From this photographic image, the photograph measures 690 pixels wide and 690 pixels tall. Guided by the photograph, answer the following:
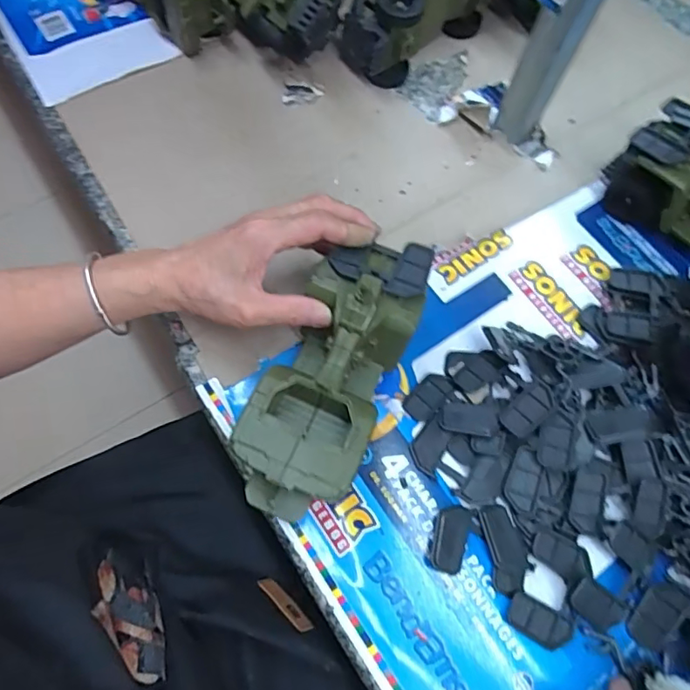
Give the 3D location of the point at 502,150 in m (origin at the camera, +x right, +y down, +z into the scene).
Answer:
(0.150, -0.185, 0.510)

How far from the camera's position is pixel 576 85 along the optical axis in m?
0.555

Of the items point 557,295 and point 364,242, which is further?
point 557,295

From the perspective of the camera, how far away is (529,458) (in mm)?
381

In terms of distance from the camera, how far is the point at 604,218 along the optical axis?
48.9 centimetres

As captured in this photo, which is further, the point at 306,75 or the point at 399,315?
the point at 306,75

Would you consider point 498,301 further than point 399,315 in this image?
Yes

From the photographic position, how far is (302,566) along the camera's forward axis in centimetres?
36.3

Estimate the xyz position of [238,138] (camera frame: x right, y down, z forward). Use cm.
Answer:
(-10.4, -20.2, 52.1)

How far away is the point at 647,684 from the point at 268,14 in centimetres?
58.5

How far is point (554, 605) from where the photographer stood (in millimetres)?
357

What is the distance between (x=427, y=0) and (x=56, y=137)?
0.361 meters

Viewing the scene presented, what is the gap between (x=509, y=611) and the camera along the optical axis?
357 mm

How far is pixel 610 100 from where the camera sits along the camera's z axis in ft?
1.813

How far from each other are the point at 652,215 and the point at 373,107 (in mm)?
272

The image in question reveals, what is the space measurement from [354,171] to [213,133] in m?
0.147

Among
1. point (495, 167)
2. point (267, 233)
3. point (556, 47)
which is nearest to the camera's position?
point (267, 233)

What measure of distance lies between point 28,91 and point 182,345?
0.309m

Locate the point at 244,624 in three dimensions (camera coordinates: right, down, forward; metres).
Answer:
(-0.081, 0.226, 0.440)

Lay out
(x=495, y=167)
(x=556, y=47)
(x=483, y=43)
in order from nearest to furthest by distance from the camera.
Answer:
1. (x=556, y=47)
2. (x=495, y=167)
3. (x=483, y=43)

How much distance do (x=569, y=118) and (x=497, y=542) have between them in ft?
1.366

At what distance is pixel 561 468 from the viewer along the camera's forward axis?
0.375 metres

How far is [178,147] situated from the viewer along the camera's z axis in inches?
20.36
